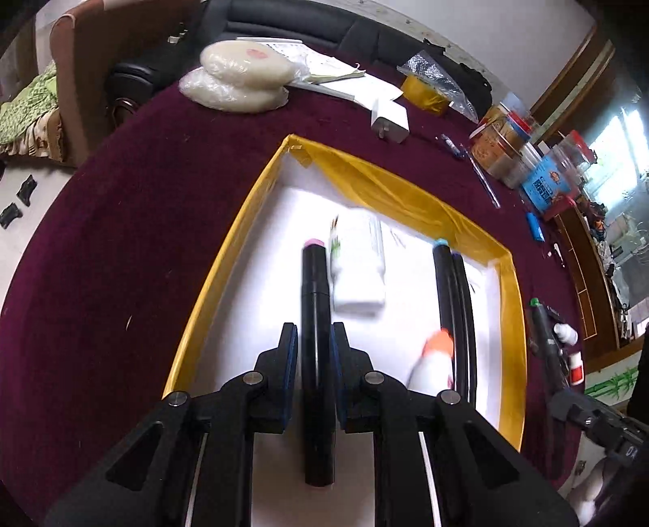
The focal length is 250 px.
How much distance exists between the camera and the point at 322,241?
16.6 cm

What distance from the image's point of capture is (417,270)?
0.18 metres

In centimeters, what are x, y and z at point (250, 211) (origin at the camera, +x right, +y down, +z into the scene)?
(-3.2, -2.9, 12.7)

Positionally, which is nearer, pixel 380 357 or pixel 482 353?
pixel 380 357

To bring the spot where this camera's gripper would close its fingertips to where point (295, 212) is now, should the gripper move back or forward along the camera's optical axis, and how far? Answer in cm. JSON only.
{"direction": "forward", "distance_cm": 3.9}

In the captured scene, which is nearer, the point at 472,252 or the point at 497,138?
the point at 472,252

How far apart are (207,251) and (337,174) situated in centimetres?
10.1

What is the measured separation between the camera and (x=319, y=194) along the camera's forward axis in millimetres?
181

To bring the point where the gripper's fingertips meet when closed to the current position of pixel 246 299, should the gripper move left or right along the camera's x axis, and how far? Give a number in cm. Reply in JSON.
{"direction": "left", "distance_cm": 3.5}

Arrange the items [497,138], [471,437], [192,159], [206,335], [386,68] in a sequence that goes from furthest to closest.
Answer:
[386,68], [497,138], [192,159], [206,335], [471,437]

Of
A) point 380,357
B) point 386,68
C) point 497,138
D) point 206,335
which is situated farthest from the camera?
point 386,68

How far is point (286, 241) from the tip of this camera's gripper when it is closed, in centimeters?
6.0

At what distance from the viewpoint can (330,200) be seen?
184mm

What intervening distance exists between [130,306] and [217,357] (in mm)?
57

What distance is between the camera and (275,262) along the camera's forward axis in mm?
149

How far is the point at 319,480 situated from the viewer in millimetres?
89

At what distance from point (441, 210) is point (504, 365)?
0.14m

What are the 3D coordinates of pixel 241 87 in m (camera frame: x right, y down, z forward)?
(-0.069, -0.176, 0.192)

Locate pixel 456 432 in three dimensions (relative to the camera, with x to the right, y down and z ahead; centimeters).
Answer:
(4.1, 4.7, 5.0)

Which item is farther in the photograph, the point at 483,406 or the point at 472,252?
the point at 472,252

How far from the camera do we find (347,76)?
33.6cm

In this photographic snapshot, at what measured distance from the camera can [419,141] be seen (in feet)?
1.00

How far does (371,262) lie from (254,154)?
0.13m

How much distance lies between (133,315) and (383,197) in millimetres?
182

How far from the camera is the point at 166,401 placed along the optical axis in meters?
0.06

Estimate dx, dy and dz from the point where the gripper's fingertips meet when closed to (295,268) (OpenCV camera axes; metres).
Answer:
(-0.010, -0.033, 0.021)
